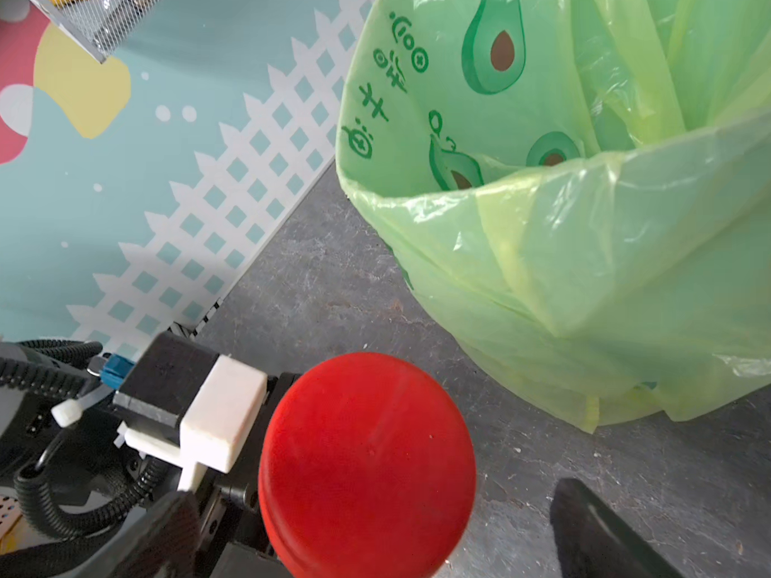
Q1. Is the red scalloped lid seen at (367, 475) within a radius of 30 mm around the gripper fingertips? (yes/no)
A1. Yes

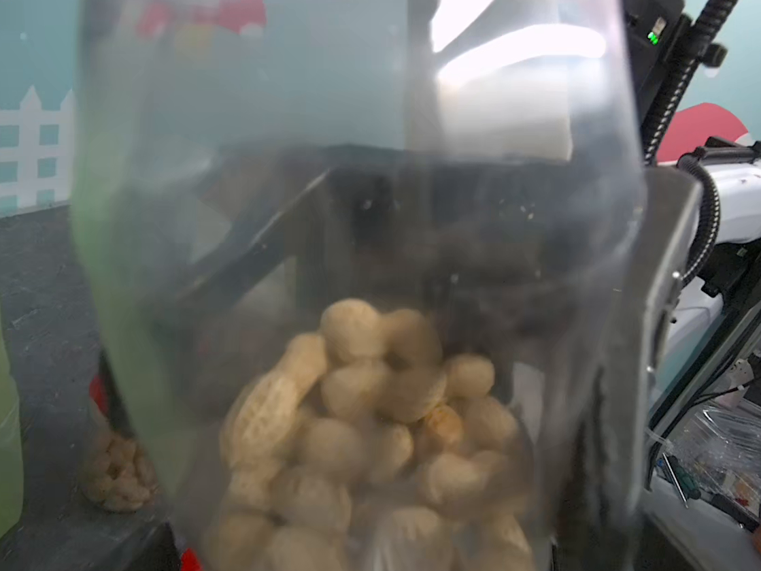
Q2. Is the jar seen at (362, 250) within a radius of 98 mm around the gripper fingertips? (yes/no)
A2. Yes

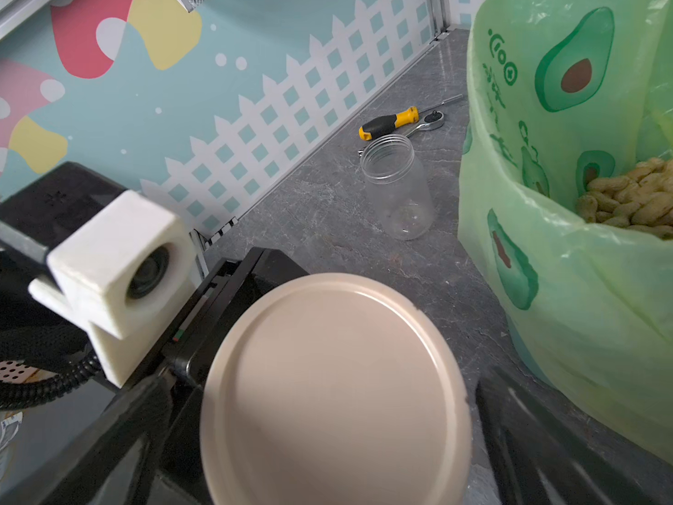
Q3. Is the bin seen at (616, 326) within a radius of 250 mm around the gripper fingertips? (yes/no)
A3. Yes

